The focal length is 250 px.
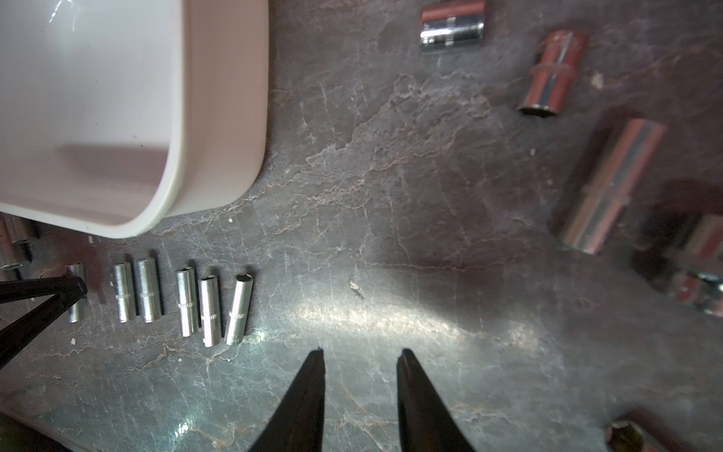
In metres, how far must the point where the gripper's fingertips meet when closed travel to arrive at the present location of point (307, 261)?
0.075

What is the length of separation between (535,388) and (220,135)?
18.4cm

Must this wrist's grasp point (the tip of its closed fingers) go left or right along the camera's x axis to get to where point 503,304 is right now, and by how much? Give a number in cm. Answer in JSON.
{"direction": "right", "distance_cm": 7.0}

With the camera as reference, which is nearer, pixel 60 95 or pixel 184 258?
pixel 184 258

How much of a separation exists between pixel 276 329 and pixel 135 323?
0.498ft

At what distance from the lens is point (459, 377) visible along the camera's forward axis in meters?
0.133

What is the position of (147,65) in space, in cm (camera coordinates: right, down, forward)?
(-14.9, -10.4, 18.0)

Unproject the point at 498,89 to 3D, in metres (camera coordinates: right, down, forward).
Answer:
(0.063, -0.055, 0.113)

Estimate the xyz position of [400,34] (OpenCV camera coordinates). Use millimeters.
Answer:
(21, -86, 125)

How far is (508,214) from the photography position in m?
0.117

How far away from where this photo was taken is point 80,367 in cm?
26.3

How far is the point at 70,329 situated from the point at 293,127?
0.321 meters

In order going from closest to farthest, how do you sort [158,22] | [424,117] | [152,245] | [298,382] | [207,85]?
1. [298,382]
2. [207,85]
3. [424,117]
4. [158,22]
5. [152,245]

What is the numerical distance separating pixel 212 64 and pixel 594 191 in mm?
159

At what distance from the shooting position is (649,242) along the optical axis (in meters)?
0.102

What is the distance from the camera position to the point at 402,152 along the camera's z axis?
131 mm

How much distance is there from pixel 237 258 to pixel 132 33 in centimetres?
16.9

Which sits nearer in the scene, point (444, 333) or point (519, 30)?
point (519, 30)

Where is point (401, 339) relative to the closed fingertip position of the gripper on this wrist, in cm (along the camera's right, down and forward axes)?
(2.5, 1.0, 4.6)

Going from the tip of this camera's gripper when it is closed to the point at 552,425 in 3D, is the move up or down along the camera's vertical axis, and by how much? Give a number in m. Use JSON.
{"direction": "down", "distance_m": 0.040}

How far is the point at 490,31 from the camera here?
112mm

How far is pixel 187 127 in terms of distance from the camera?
9.4 cm

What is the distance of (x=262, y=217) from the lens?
0.541 ft

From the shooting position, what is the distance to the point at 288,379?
17.2 cm

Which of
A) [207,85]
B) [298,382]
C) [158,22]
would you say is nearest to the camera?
[298,382]

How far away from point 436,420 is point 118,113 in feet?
0.899
